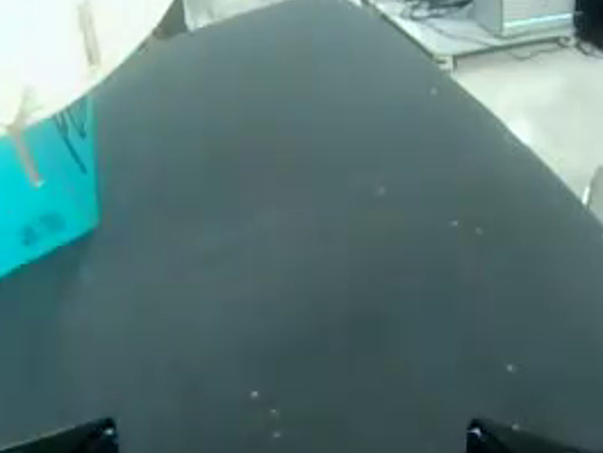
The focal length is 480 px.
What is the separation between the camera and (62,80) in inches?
5.12

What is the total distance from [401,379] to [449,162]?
196 mm

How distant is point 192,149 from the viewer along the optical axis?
468mm

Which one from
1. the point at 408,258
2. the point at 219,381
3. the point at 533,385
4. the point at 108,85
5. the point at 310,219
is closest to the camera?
the point at 533,385

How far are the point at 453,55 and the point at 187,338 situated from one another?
1.811m

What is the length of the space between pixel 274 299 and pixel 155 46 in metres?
0.525

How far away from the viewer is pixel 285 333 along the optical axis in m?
0.307

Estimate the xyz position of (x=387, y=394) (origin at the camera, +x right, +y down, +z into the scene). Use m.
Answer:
(0.051, 0.098, 0.266)

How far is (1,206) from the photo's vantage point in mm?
353

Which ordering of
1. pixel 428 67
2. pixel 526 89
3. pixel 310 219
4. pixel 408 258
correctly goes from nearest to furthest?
pixel 408 258 < pixel 310 219 < pixel 428 67 < pixel 526 89

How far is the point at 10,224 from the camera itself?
36.8 cm

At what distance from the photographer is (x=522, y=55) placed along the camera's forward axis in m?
1.844

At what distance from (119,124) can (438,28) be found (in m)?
1.780

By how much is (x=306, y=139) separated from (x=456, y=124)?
0.461ft

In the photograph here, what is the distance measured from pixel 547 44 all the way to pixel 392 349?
2.094 meters

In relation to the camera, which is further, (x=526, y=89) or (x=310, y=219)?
(x=526, y=89)

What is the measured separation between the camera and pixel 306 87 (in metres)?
0.506

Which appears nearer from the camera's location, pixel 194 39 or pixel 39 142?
pixel 39 142

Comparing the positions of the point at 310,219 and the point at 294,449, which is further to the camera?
the point at 310,219

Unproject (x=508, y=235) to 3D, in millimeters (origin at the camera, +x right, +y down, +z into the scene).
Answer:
(150, 5, 327)

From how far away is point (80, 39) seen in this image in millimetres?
128

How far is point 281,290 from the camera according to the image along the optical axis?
0.332 m

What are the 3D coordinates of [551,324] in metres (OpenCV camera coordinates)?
(0.160, 0.060, 0.273)
